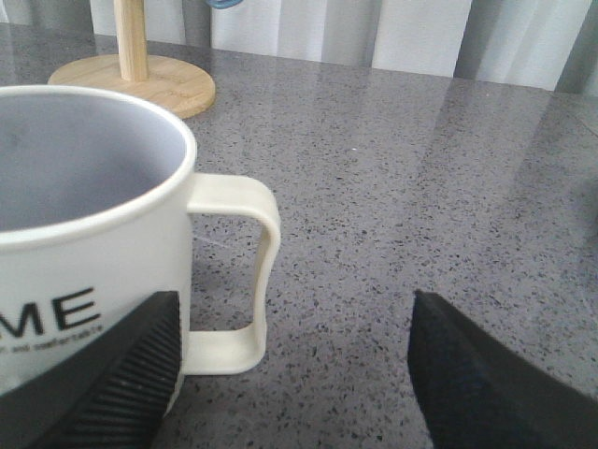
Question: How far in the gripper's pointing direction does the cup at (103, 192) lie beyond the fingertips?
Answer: 6.4 cm along the approach axis.

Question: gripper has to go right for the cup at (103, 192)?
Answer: nope

